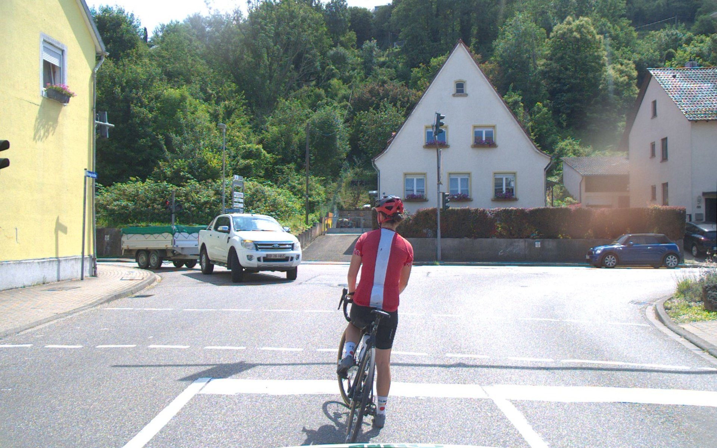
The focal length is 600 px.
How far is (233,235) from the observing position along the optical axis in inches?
663

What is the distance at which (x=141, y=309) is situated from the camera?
11.0 metres

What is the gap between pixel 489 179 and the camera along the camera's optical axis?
114 ft

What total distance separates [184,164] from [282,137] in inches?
775

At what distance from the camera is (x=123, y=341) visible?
8087 millimetres

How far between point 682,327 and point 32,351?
30.1ft

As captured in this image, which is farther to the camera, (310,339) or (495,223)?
(495,223)

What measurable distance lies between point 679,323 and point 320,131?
46.0m

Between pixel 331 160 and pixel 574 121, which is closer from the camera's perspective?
pixel 331 160

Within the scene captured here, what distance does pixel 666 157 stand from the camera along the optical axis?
1486 inches

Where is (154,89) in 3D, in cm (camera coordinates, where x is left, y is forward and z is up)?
(1476, 4249, 879)

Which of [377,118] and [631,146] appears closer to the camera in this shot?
[631,146]

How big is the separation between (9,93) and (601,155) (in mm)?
56393

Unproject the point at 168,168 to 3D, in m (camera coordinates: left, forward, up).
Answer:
(11.56, 35.65, 2.94)

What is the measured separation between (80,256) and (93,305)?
523 centimetres

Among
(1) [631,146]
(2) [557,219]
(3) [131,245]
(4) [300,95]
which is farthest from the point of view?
(4) [300,95]

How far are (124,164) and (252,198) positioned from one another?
12.3 meters

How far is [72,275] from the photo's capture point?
15.8 metres

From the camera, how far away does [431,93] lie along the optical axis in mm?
35105

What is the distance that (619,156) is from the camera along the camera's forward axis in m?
54.7

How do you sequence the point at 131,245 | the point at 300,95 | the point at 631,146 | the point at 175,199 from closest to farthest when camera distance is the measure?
the point at 131,245
the point at 175,199
the point at 631,146
the point at 300,95

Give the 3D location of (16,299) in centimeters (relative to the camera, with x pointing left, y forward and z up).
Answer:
(683, 1186, -148)

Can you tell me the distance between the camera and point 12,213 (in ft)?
43.9
